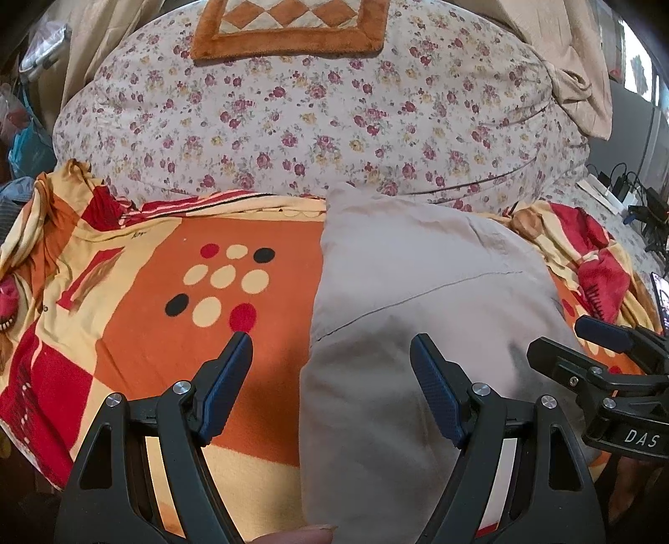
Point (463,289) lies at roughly 16.7 centimetres from the camera.
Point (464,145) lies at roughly 42.9 centimetres from the camera.
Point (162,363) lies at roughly 18.5 centimetres from the camera.
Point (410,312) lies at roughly 16.1 centimetres from the camera.
